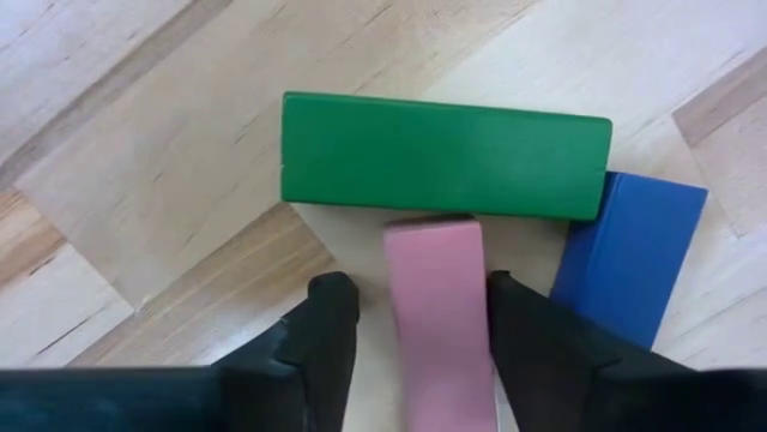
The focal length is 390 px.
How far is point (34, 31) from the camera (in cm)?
9.0
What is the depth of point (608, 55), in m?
0.10
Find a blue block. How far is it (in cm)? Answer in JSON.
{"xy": [629, 259], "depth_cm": 9.4}
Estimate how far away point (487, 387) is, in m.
0.10
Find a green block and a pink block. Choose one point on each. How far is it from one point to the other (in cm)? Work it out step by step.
Green block: at (442, 156), depth ≈ 8.7 cm
Pink block: at (438, 315), depth ≈ 9.6 cm
Difference in the image plane ≈ 3.8 cm
Depth difference = 9.6 - 8.7 = 0.9 cm
Straight-line distance = √(difference in the image plane² + depth difference²) = √(3.8² + 0.9²) = 3.9 cm
